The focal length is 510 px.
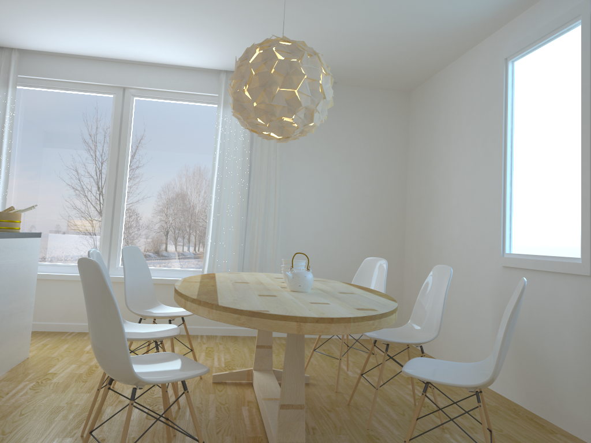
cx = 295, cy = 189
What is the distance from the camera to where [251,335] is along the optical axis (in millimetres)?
5186

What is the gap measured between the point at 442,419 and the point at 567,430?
0.69m

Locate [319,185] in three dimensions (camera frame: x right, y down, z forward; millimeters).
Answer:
(255, -41, 5443)

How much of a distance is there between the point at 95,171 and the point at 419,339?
12.0ft

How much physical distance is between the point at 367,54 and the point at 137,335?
3133 mm

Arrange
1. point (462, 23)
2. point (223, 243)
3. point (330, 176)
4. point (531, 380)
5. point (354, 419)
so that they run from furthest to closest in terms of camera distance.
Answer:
point (330, 176), point (223, 243), point (462, 23), point (531, 380), point (354, 419)

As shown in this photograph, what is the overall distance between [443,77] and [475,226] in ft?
5.20

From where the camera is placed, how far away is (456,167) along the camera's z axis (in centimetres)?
449

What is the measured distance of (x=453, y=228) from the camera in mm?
4454

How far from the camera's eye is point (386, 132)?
562 centimetres

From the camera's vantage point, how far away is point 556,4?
3.28 m

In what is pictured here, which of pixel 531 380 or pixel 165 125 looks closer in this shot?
pixel 531 380

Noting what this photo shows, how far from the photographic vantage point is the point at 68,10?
4021 millimetres

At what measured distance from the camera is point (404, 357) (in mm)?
4607

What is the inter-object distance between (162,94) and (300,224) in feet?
6.49

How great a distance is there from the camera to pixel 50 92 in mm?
5165

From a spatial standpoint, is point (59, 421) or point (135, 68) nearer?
point (59, 421)

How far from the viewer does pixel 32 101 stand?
16.8ft

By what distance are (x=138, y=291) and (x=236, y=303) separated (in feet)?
5.34

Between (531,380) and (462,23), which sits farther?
(462,23)

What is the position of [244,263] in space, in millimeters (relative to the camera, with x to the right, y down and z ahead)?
(-509, 753, 5150)

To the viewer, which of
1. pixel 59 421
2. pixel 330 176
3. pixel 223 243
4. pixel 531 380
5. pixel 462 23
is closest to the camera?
pixel 59 421

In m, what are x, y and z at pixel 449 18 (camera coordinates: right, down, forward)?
(1.14, -1.27, 3.79)
